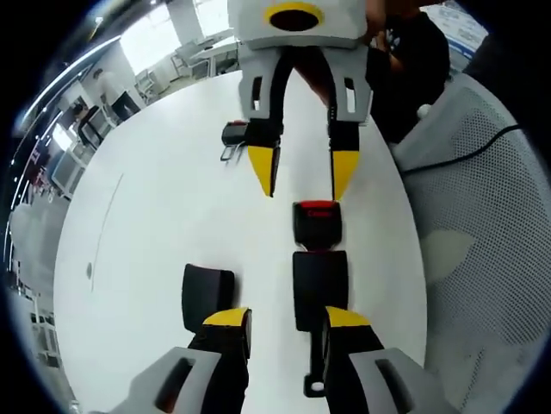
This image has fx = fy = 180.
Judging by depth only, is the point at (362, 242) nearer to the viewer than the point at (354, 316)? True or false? False.
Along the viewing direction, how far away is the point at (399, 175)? 21.3 cm.
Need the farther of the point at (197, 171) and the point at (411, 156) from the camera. The point at (197, 171).
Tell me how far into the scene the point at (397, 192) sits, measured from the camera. 20.3 cm.
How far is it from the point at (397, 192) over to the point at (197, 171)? 29.2 cm.
